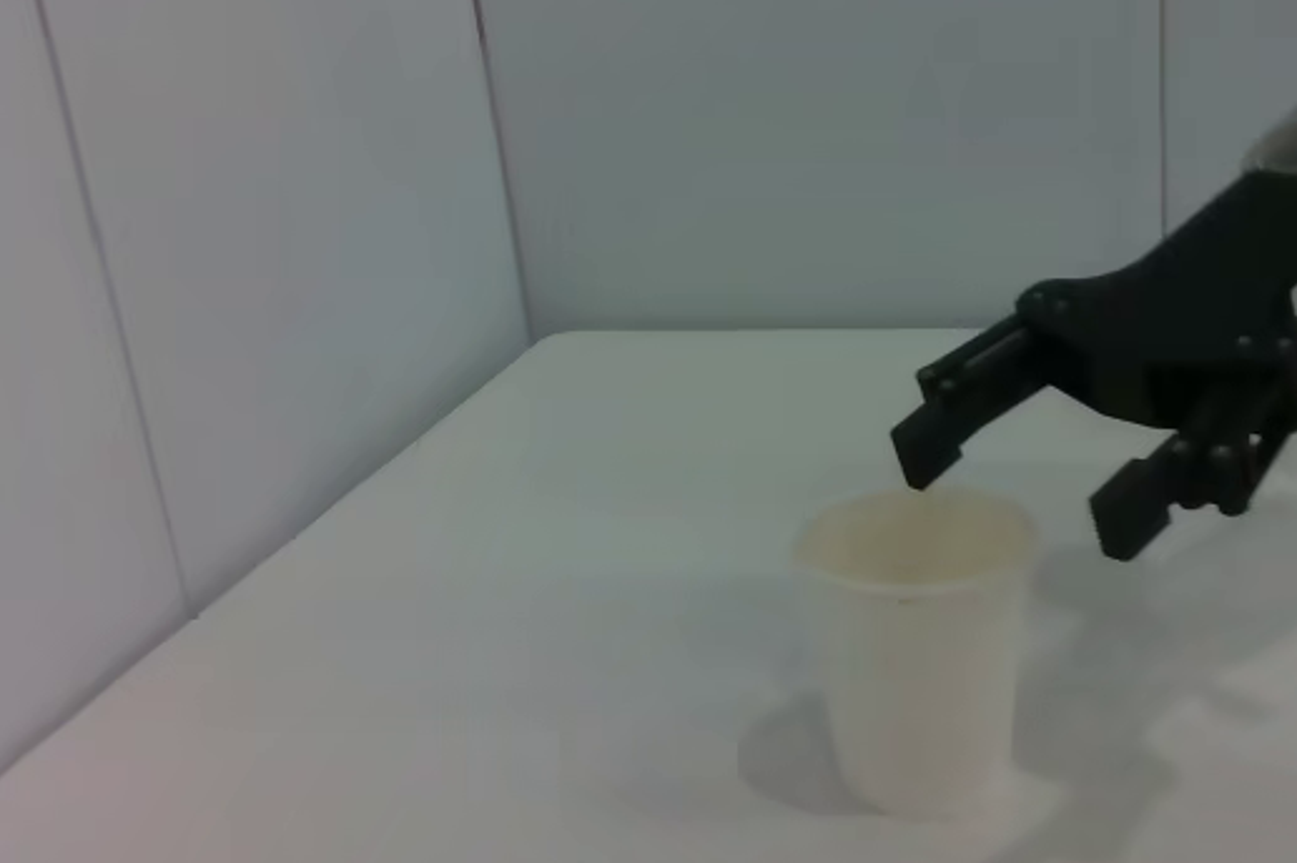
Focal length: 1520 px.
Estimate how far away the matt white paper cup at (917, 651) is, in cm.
43.5
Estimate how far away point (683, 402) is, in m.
0.821
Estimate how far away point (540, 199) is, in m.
0.940
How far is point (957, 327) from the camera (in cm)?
90.6
